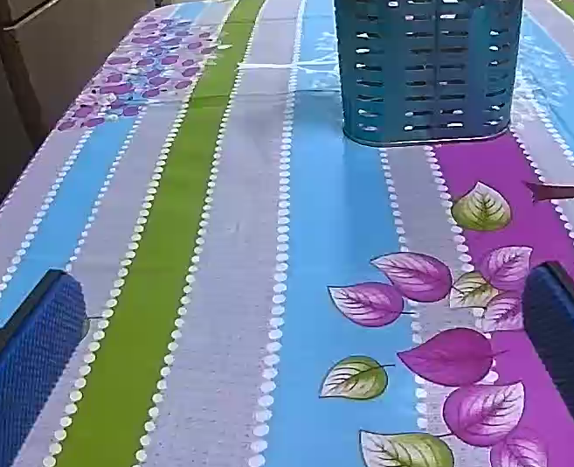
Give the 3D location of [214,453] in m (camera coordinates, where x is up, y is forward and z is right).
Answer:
(-0.114, 0.257, -0.037)

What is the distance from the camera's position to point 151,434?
0.877 ft

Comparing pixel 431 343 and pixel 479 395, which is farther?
pixel 431 343

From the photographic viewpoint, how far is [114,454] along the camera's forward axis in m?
0.26

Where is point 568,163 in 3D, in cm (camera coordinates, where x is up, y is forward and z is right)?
(4.8, 38.8, 22.6)

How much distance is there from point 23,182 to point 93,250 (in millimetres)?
137

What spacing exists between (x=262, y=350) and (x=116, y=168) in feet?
0.78

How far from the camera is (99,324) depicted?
32.6 cm

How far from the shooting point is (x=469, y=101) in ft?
1.33

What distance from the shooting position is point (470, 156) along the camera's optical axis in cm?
41.2

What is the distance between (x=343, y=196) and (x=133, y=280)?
0.16 m

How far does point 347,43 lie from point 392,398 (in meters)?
0.27

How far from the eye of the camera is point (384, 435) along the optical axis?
0.26 m

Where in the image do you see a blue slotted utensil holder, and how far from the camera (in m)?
(430,57), 0.382 m

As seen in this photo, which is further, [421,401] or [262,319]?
[262,319]

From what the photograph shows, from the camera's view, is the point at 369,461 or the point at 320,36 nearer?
the point at 369,461

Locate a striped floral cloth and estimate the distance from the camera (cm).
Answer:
(214,249), 36.9 cm

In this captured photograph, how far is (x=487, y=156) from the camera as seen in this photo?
1.349 ft

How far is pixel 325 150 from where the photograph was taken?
1.443 feet
